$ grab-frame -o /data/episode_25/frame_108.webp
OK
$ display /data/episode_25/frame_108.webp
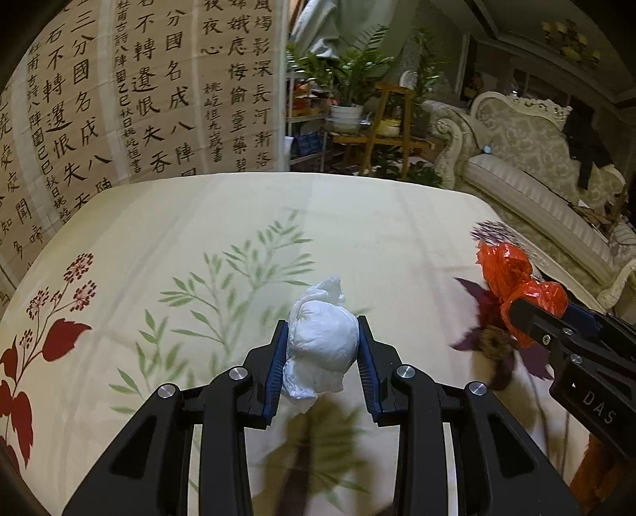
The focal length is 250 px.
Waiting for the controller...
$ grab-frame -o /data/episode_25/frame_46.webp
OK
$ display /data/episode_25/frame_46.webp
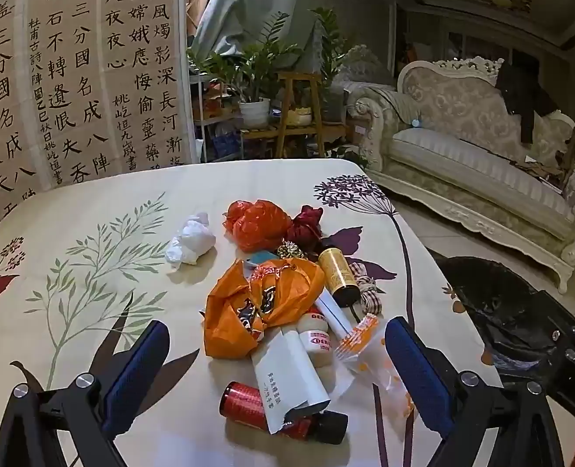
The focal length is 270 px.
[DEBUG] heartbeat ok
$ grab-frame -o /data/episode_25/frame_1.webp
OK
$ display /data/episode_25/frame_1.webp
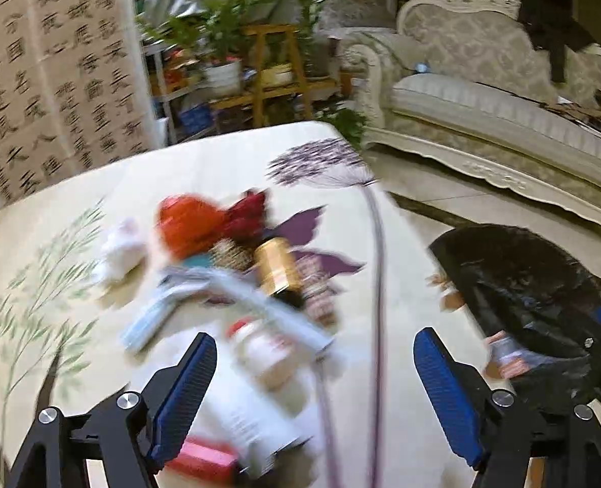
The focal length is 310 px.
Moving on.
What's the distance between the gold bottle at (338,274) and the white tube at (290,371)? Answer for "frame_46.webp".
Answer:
around 9.9 centimeters
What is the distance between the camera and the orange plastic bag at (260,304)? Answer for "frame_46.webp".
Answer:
around 16.8 centimeters
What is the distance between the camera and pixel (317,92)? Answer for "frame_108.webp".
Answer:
around 127.5 centimeters
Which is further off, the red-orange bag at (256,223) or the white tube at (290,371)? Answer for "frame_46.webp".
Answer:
the red-orange bag
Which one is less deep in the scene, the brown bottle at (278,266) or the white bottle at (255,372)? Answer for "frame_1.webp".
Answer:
the white bottle
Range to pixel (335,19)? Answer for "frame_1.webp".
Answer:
around 247.1 centimeters
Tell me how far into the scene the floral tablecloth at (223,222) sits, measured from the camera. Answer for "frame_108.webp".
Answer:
around 26.0 centimeters
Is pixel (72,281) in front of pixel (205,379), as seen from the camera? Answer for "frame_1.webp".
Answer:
no
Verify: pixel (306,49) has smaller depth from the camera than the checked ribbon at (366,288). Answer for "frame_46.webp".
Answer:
no
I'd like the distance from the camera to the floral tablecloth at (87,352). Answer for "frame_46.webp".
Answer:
around 15.6 centimeters
